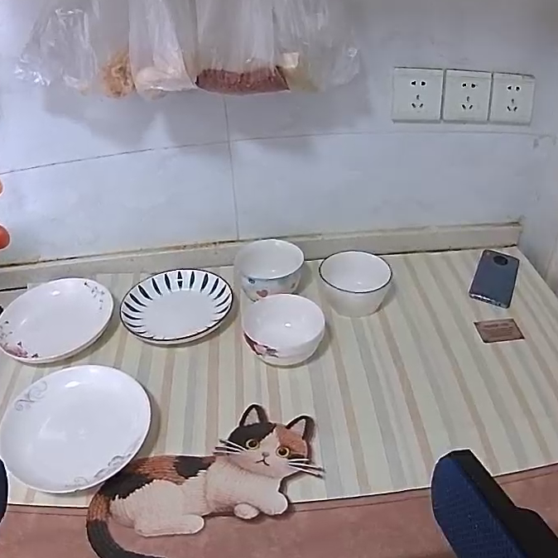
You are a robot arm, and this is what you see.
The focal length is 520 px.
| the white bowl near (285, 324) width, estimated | 11.4 centimeters |
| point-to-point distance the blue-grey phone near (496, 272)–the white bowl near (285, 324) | 41.1 centimeters |
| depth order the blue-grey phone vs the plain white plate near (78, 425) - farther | the blue-grey phone |
